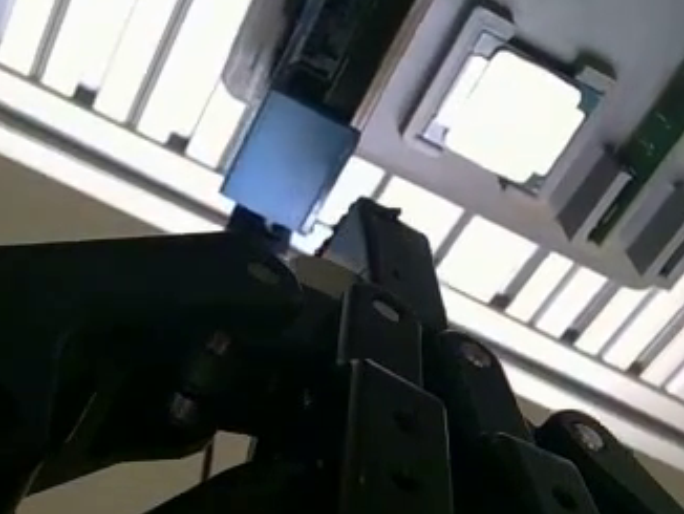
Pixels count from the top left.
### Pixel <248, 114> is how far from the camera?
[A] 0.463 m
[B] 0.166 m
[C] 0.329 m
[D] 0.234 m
[C] 0.329 m

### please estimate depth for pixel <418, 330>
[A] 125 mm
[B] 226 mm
[A] 125 mm

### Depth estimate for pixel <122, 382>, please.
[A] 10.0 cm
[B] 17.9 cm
[A] 10.0 cm

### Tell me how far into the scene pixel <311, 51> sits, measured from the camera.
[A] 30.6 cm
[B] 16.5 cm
[B] 16.5 cm

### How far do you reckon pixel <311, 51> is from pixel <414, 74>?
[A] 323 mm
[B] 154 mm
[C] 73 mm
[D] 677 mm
[B] 154 mm

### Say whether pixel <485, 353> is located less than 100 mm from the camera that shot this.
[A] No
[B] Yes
[A] No

